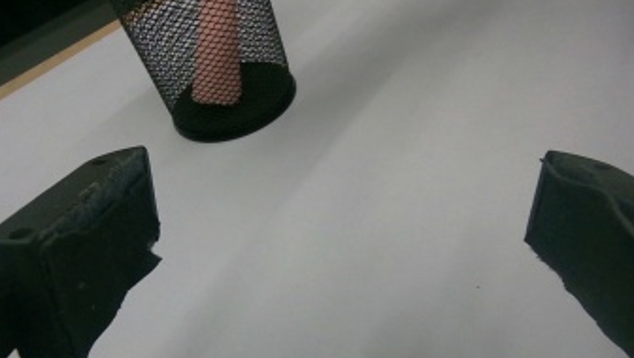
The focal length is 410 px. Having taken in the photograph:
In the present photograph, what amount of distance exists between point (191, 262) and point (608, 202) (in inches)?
6.22

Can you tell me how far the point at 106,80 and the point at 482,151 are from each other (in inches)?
12.00

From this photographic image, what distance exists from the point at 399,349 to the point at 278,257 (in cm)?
6.3

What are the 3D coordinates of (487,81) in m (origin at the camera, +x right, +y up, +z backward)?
(0.097, 0.055, -0.233)

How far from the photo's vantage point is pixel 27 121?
320mm

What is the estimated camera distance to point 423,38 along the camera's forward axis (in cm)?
28.5

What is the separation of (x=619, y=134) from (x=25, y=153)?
356 millimetres

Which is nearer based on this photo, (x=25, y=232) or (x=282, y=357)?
(x=25, y=232)

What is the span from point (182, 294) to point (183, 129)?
0.115m

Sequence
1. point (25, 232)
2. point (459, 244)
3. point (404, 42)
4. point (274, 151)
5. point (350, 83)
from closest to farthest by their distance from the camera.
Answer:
1. point (25, 232)
2. point (459, 244)
3. point (274, 151)
4. point (350, 83)
5. point (404, 42)

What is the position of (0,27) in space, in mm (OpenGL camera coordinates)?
(-1164, 560, -1491)

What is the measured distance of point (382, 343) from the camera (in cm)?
13.8

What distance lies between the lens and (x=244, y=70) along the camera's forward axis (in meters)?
0.236

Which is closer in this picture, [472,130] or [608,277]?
[608,277]

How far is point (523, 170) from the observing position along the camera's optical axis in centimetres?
18.0

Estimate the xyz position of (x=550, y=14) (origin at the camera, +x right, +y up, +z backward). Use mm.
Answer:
(156, 110, -274)

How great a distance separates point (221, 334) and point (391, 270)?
0.226ft

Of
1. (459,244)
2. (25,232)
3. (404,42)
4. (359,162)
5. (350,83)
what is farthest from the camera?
(404,42)

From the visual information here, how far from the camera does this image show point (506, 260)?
5.93 inches

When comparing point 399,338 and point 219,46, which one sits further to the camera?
point 219,46

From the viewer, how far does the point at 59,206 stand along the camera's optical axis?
69mm

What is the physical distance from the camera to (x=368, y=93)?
0.249m

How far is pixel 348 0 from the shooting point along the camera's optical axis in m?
0.356
